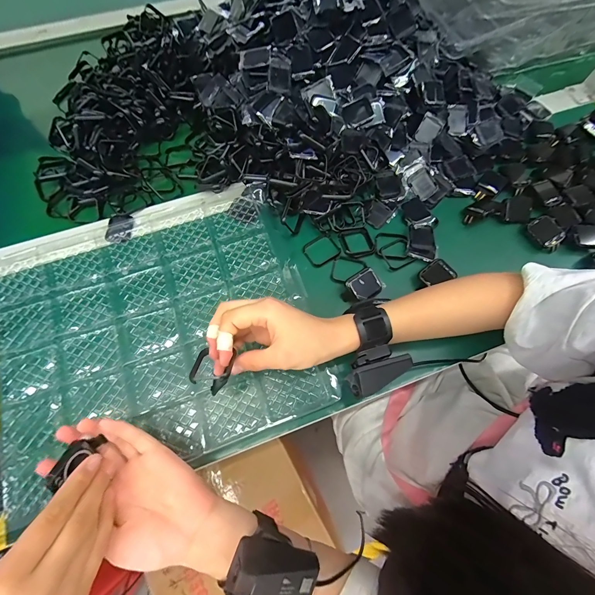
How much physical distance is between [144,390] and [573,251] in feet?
1.891

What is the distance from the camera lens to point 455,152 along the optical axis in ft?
1.436

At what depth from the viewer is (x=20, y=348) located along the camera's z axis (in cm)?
34.7

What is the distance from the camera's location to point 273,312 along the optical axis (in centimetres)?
26.6

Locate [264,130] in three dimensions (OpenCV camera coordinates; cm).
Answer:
(-4.7, -23.8, 42.4)

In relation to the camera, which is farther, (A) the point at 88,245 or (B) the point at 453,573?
(A) the point at 88,245

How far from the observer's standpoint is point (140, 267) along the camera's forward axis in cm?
38.5

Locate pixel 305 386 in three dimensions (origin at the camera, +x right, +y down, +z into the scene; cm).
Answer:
(0.9, 10.0, 33.7)

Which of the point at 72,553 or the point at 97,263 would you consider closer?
the point at 72,553

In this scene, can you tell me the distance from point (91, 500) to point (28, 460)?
13.9 cm

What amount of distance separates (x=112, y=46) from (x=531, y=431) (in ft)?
2.537

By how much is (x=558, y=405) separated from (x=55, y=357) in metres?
0.504

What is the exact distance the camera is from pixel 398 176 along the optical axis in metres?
0.424

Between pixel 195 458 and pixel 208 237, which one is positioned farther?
pixel 208 237

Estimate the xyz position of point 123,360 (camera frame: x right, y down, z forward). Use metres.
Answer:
(-0.204, 0.074, 0.348)

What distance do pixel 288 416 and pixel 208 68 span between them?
504 millimetres

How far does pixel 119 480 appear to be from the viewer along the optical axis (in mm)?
272

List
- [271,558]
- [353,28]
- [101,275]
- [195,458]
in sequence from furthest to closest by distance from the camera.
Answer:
[353,28], [101,275], [195,458], [271,558]

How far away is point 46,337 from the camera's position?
0.353 m

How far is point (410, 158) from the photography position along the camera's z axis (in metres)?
0.420

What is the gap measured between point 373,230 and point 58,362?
16.61 inches

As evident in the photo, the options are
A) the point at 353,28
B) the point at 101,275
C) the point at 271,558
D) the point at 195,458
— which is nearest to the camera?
the point at 271,558

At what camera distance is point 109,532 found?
24.6 cm
